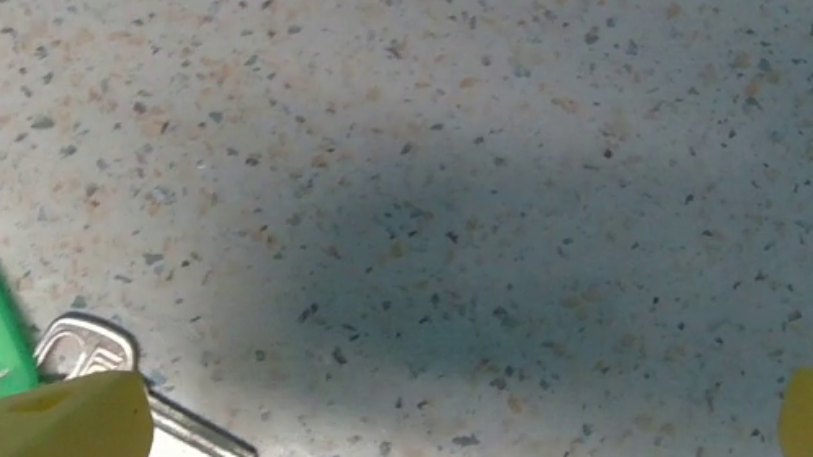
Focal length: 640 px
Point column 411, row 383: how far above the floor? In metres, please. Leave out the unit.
0.000

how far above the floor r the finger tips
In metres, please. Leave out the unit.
0.048

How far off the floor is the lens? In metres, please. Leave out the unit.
0.143

